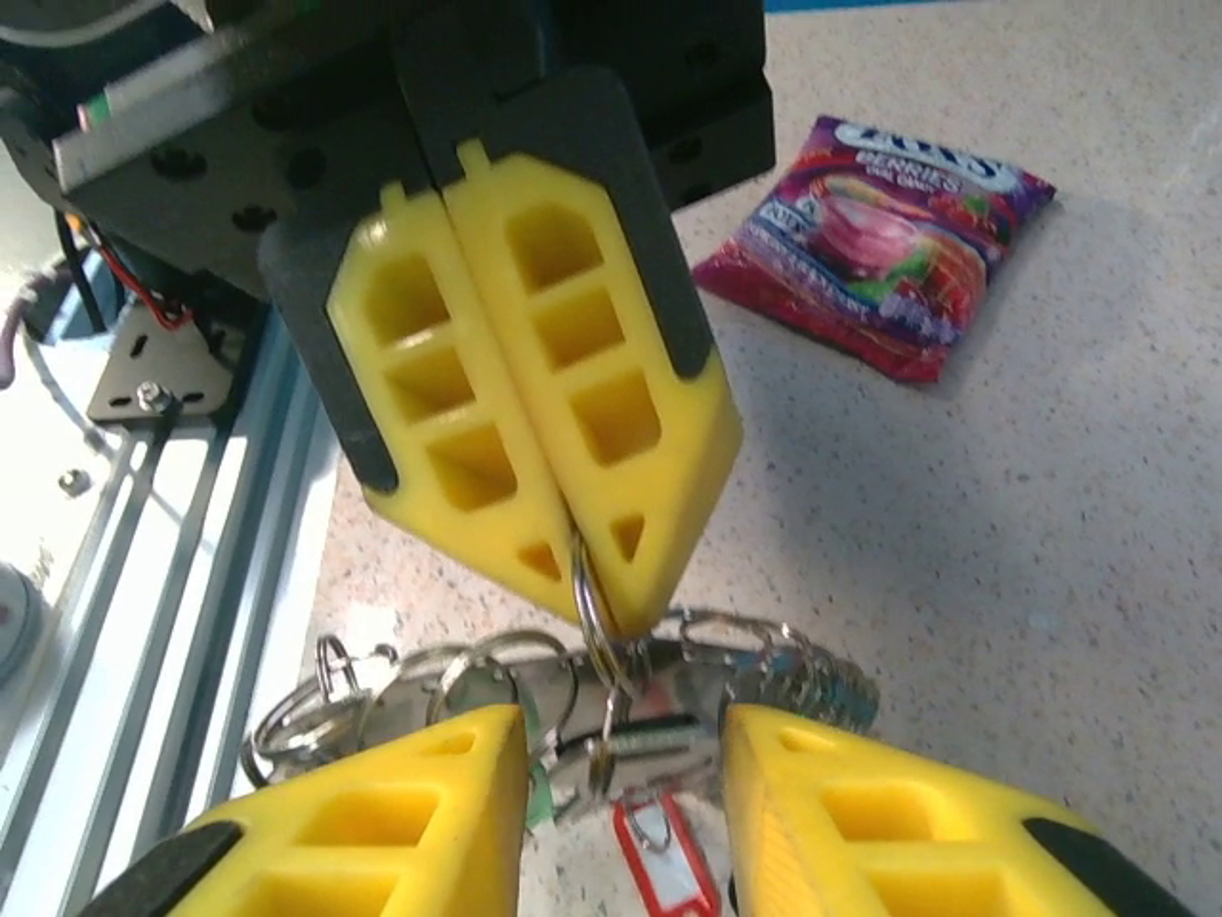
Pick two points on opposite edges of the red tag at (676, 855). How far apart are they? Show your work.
Physical size ≈ 2.3 cm
Edges: (633, 873), (700, 846)
Size in the image = √((700 − 633)² + (873 − 846)²) = 72 px
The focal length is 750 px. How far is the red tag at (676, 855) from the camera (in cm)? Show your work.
Distance = focal length × physical size ÷ size in the image = 750 × 2.3 ÷ 72 = 24.0 cm
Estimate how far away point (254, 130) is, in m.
0.099
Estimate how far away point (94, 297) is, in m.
0.392
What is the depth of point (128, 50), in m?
0.282
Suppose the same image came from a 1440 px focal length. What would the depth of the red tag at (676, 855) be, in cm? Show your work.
Distance = focal length × physical size ÷ size in the image = 1440 × 2.3 ÷ 72 = 46.0 cm
